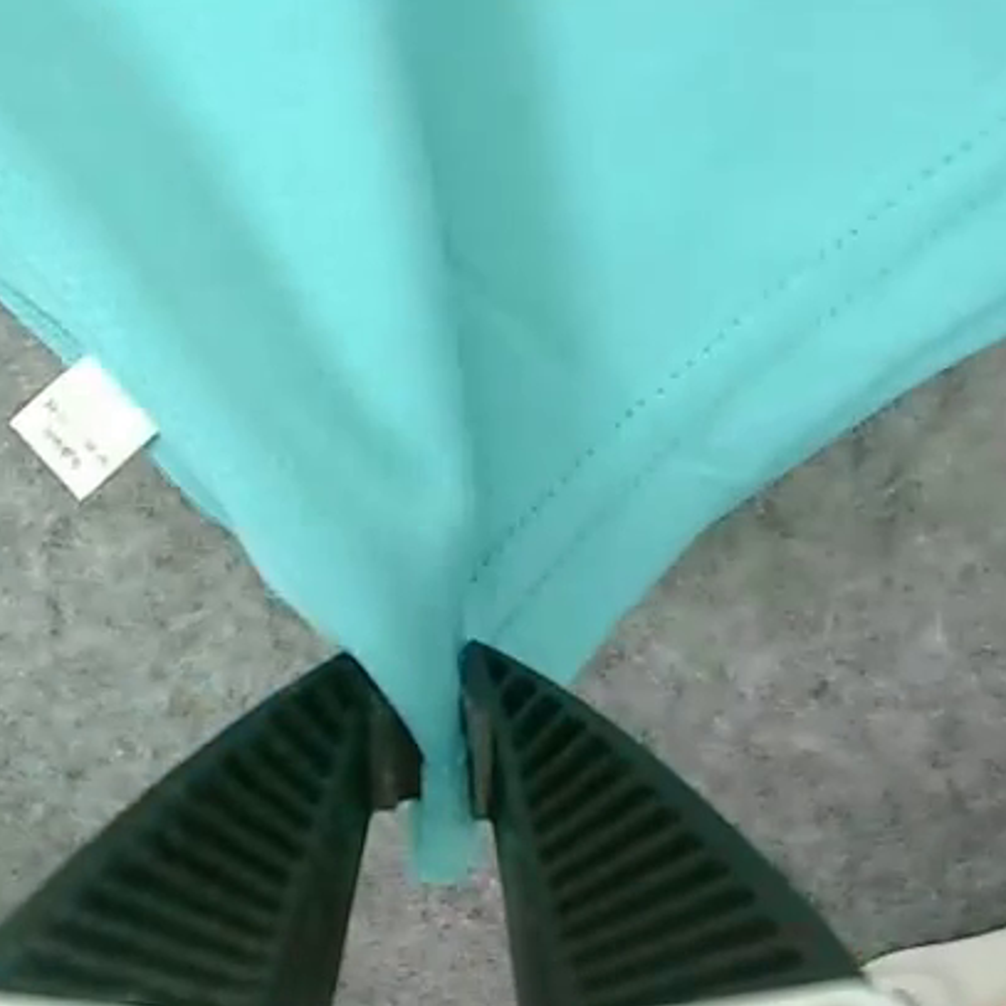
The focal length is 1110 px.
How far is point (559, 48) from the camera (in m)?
0.137
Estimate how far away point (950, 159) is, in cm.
14.0
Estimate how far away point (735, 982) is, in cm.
8.3
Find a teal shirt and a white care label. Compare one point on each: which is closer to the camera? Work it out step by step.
Teal shirt: pixel (522, 191), depth ≈ 14.4 cm
White care label: pixel (85, 428), depth ≈ 16.9 cm
Comparison: 14.4 < 16.9
Closer: teal shirt
